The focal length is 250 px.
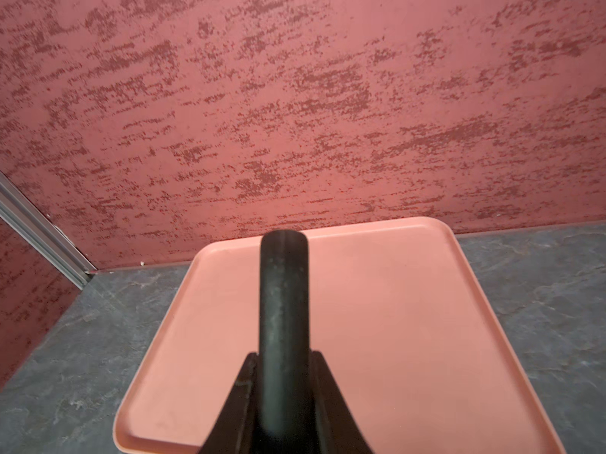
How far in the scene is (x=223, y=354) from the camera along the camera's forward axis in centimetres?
29.3

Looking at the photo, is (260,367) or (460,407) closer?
(260,367)

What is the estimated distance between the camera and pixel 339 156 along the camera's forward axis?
1.052 feet

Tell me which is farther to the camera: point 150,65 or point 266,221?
point 266,221

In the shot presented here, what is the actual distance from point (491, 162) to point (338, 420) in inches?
13.50

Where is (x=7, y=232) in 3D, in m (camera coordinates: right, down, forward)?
(-0.511, 0.010, 0.395)

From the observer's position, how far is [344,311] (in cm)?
30.1

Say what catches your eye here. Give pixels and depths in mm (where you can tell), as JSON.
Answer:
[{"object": "dark bar", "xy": [283, 282]}, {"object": "pink tray", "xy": [394, 314], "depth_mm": 287}]

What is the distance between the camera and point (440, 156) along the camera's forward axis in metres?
0.313

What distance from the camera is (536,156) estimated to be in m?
0.306

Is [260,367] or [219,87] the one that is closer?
[260,367]

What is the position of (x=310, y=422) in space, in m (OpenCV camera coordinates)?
(0.002, 0.047, 0.067)

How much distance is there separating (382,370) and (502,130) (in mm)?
264

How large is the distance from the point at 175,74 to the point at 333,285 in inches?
11.68

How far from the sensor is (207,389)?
0.880ft

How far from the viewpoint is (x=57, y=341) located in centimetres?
36.5

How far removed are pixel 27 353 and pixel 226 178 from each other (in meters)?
0.469

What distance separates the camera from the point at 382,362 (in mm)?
255
